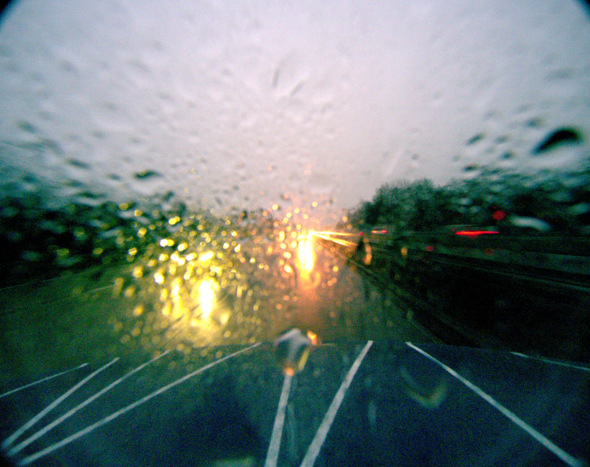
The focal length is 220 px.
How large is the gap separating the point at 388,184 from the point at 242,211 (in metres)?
53.8

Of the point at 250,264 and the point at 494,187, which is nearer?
the point at 250,264

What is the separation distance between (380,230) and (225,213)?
2915 cm

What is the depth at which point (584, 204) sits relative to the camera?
27.7 meters

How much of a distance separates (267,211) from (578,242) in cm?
6214

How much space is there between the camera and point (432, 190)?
1827 inches

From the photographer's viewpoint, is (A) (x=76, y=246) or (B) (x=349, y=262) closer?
(B) (x=349, y=262)

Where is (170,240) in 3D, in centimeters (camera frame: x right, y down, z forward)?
(-1201, 69, 2108)

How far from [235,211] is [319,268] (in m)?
41.5

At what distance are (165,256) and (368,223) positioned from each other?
62553 mm

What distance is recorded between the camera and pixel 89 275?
9.53 meters

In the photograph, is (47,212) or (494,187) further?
(494,187)

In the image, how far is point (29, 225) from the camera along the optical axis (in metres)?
10.7

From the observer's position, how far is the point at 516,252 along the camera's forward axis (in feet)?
9.79

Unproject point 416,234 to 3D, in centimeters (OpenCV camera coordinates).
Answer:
(2498, 20, 4395)

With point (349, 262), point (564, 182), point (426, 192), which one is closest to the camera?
point (349, 262)

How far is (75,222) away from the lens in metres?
12.5

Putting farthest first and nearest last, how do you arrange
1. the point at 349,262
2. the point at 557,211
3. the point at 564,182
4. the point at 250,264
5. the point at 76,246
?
the point at 564,182
the point at 557,211
the point at 76,246
the point at 250,264
the point at 349,262

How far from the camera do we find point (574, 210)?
27603mm

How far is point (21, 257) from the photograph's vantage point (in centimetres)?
982

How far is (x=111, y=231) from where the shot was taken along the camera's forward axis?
16.6 meters

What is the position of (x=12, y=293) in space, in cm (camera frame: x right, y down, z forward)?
(-885, 188, 692)

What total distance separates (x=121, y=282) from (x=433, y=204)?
52477mm
